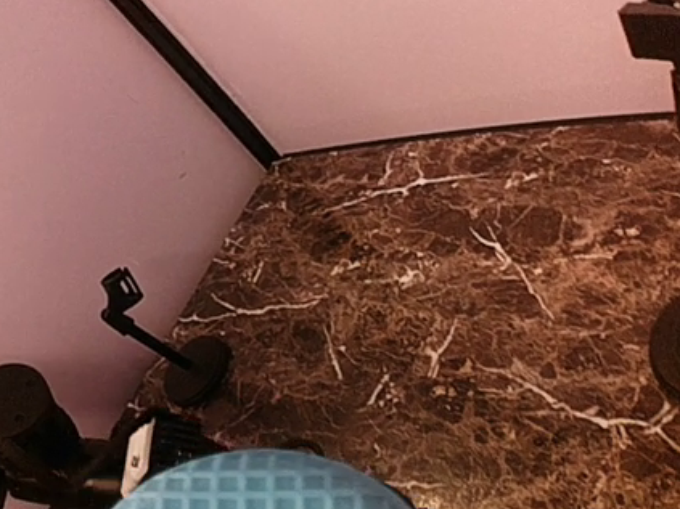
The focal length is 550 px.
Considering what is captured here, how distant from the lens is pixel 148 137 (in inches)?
34.33

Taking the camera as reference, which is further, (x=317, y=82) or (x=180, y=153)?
(x=180, y=153)

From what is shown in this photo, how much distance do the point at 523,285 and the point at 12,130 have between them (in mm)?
716

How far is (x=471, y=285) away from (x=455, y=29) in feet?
1.050

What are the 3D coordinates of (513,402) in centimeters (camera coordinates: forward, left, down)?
(47.6, -16.0, 13.3)

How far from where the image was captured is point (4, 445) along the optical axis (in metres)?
0.280

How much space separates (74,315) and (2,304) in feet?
0.391

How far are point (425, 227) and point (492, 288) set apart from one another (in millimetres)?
144

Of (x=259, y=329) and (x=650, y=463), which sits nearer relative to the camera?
(x=650, y=463)

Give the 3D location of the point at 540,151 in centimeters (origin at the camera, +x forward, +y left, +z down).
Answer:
(65.1, -25.2, -12.8)

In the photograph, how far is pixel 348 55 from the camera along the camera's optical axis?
76.4cm

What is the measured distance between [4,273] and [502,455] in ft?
2.252

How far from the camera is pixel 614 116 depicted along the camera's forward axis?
2.095ft

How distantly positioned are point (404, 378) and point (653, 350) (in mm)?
252

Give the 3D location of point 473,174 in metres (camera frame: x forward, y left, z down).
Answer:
(0.695, -0.173, -0.103)

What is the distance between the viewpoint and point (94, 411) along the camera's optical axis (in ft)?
2.601

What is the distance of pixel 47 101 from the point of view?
735mm

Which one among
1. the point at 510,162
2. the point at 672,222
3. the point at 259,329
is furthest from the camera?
the point at 259,329

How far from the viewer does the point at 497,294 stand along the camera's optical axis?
561mm

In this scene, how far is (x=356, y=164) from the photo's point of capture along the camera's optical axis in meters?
0.854

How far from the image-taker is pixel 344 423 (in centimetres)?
56.1

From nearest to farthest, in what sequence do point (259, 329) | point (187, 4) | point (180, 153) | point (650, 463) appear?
point (650, 463), point (259, 329), point (187, 4), point (180, 153)
